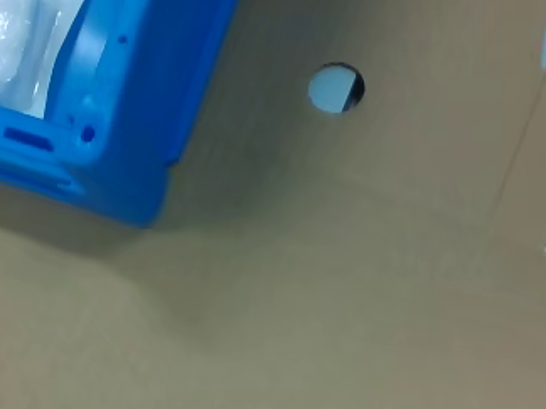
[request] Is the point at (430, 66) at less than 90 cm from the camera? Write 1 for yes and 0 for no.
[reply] 1
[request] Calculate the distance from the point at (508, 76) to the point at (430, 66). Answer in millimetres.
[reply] About 33 mm
